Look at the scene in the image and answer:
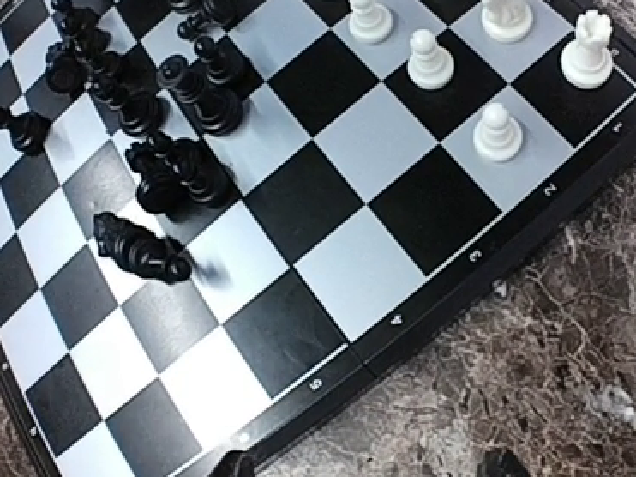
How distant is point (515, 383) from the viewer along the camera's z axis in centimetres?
18.2

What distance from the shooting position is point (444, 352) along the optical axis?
191 mm

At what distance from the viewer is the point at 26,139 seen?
0.242m

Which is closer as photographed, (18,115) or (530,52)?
(530,52)

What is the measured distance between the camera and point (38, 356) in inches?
8.82

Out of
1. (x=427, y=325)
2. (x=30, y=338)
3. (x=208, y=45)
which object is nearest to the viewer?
(x=427, y=325)

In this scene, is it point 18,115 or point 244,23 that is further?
point 18,115

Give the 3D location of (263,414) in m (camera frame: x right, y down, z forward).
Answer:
(-0.019, 0.058, 0.190)

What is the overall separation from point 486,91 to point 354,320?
87 mm

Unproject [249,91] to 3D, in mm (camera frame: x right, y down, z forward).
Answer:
(-26, -55, 216)

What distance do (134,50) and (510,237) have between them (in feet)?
0.575

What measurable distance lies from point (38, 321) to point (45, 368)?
2.0cm

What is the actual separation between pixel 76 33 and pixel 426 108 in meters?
0.163

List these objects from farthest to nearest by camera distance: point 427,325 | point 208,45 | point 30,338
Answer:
point 30,338 > point 208,45 > point 427,325

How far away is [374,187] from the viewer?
0.193 metres

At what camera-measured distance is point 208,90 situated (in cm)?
21.2

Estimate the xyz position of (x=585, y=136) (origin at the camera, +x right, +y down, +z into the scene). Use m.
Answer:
(0.086, -0.032, 0.174)

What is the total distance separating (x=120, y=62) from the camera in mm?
238

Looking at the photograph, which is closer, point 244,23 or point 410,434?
point 410,434

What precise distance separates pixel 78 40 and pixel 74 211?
7.9 centimetres

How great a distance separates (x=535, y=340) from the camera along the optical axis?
0.182 m

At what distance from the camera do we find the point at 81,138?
240 mm

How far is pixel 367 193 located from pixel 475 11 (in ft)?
0.253
